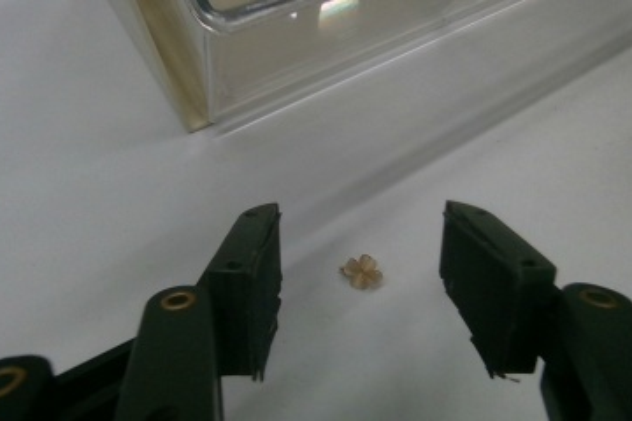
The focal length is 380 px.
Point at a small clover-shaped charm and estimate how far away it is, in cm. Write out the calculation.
Location: (360, 271)
Edge pixels: (353, 258), (373, 287)
Span in pixels = √((373 − 353)² + (287 − 258)²) = 35 px
Physical span ≈ 1.2 cm
Depth = focal length × physical span ÷ span in pixels = 380 × 1.2 ÷ 35 = 13.0 cm
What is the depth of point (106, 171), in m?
0.146
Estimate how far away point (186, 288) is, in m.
0.071
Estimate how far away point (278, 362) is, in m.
0.119
